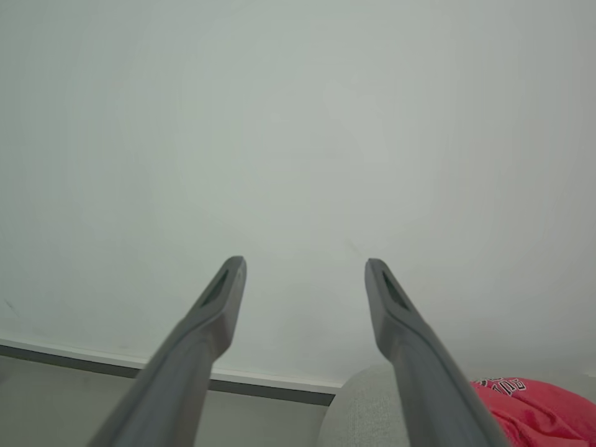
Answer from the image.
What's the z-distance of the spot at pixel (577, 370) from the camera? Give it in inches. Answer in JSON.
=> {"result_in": 23.3}
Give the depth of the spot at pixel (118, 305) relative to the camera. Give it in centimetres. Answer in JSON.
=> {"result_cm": 73.3}
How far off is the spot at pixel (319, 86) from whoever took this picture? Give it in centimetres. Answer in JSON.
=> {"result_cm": 53.3}
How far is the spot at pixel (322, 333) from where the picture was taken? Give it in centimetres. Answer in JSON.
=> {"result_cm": 66.7}
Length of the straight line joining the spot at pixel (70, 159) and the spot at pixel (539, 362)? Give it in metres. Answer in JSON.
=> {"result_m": 1.096}
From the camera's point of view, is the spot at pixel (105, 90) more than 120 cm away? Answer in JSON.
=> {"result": false}
